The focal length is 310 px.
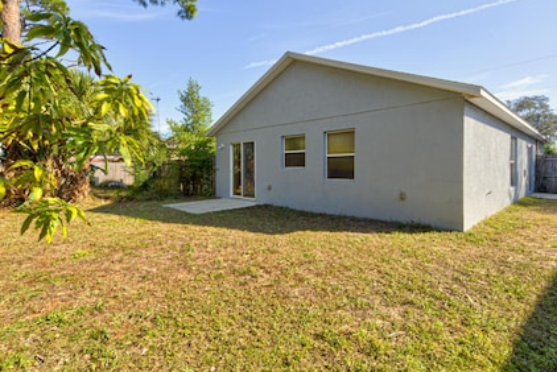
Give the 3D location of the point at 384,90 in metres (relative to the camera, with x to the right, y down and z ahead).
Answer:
(2.50, -2.27, 6.91)

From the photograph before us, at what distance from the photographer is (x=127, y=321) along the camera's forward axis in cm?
303

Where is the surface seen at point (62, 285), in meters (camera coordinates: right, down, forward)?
(-2.56, 1.16, 3.83)

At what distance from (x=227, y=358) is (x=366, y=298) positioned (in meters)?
1.63

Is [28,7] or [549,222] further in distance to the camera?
[28,7]

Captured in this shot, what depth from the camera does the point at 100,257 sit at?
4.82 meters

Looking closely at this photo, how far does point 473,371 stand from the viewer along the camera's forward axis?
2.26 m

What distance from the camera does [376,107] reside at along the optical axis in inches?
280

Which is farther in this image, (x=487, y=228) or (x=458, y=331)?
(x=487, y=228)

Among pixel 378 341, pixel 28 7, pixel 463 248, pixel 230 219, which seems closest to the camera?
pixel 378 341

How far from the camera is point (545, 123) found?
4679 cm

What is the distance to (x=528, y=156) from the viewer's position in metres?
12.3

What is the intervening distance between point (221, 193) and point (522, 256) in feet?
32.2

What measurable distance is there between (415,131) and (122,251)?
615cm

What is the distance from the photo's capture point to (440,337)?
2.68m

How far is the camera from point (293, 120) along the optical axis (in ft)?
29.8

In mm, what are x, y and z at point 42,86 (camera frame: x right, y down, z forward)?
(-1135, -491, 1472)

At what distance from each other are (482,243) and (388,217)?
6.82 ft

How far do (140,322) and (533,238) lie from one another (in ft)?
21.4

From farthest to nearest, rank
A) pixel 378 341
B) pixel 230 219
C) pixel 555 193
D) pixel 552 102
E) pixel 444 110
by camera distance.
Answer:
pixel 552 102, pixel 555 193, pixel 230 219, pixel 444 110, pixel 378 341

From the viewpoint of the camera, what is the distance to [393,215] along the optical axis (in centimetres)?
705

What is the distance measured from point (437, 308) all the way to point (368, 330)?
2.91 ft

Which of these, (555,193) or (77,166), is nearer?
(77,166)
